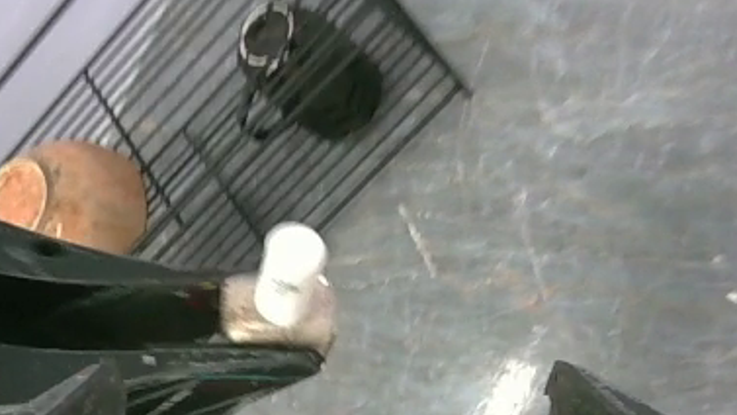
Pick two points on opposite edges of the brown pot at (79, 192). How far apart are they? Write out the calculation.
Real size ≈ 10.8 cm
Edges: (0, 166), (147, 215)
Apparent size = √((147 − 0)² + (215 − 166)²) = 155 px
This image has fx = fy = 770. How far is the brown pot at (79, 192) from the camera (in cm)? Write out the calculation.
Distance = focal length × real size ÷ apparent size = 770 × 10.8 ÷ 155 = 53.7 cm
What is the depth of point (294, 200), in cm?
67.2
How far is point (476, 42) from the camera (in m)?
0.63
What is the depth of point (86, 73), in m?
0.80
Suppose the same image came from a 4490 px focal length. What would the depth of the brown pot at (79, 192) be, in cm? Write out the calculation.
Distance = focal length × real size ÷ apparent size = 4490 × 10.8 ÷ 155 = 312.9 cm
